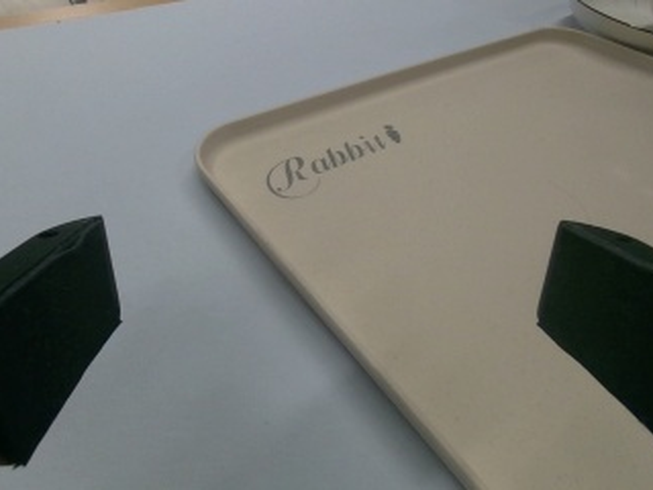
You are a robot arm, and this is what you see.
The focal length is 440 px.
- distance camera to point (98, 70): 317 mm.
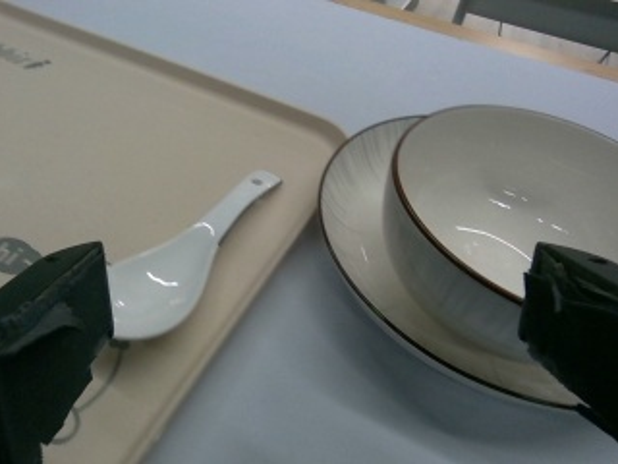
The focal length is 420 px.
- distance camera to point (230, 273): 204 mm.
